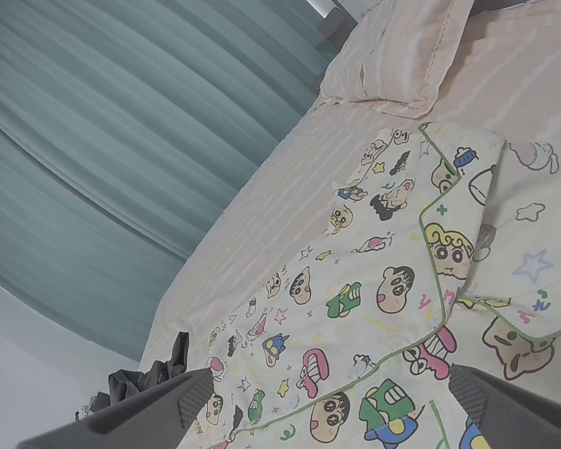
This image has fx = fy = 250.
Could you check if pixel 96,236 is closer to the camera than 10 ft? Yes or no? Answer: yes
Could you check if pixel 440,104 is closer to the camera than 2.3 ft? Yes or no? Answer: yes
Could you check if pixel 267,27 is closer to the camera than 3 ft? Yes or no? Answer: no
